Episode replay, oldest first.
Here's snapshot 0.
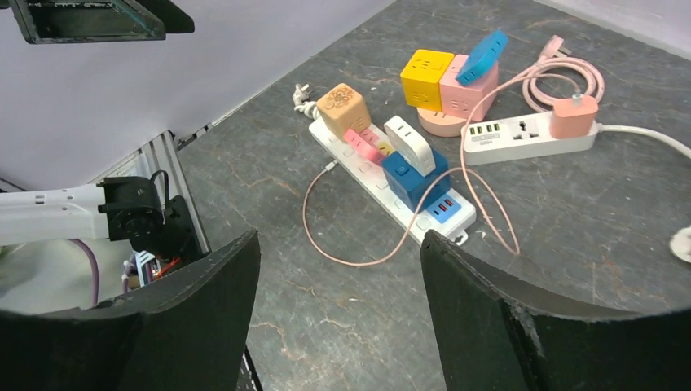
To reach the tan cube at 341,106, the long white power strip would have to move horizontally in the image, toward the left.
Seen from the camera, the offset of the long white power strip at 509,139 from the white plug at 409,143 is 14.9 centimeters right, 2.1 centimeters up and 9.8 centimeters forward.
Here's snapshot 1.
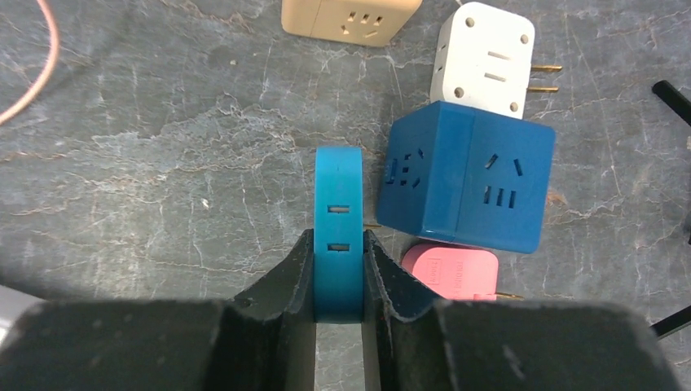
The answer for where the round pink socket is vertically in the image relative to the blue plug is down.
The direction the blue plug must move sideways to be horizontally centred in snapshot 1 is left.
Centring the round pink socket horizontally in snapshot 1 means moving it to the left.
